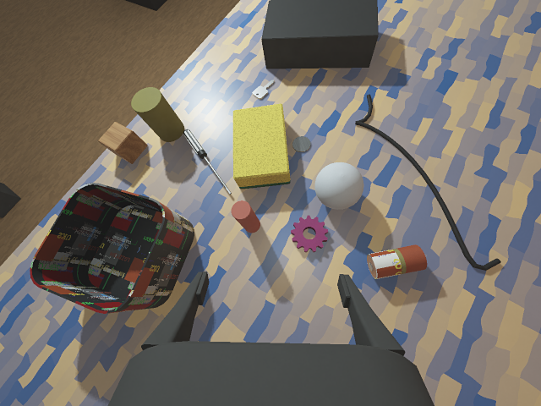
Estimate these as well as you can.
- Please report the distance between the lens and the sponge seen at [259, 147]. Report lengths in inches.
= 11.7
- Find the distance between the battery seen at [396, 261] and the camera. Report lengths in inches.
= 9.4
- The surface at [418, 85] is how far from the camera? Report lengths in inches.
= 13.3
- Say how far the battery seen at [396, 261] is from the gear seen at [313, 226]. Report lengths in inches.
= 3.6
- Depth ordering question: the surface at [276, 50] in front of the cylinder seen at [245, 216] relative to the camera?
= Nope.
